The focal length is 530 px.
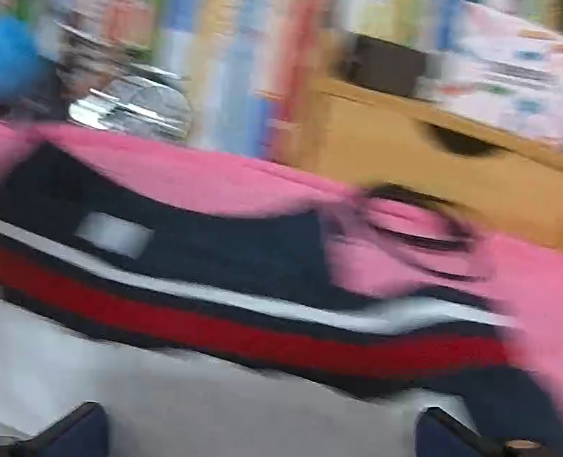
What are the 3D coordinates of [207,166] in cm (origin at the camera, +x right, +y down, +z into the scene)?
(-5.8, -5.0, 42.3)

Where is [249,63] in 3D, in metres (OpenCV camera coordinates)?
(-0.026, -0.138, 0.432)

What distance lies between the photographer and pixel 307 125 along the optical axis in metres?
0.41

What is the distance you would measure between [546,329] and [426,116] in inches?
7.18

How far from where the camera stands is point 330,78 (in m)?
0.40

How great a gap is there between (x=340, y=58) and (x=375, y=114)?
5.3cm

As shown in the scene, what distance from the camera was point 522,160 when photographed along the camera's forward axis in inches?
15.40

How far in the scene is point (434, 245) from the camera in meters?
0.37

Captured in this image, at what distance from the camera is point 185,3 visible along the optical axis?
428 millimetres

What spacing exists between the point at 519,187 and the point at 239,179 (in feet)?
0.72

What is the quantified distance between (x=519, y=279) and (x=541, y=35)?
190 millimetres

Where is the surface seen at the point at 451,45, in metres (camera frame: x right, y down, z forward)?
(0.129, -0.142, 0.382)

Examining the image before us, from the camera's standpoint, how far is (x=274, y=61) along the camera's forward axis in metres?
0.42

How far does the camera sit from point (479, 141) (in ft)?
1.29

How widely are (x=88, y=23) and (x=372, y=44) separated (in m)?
0.24

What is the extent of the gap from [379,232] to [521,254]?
121 millimetres

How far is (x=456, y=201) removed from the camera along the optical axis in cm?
40.8

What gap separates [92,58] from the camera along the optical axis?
43.5 centimetres
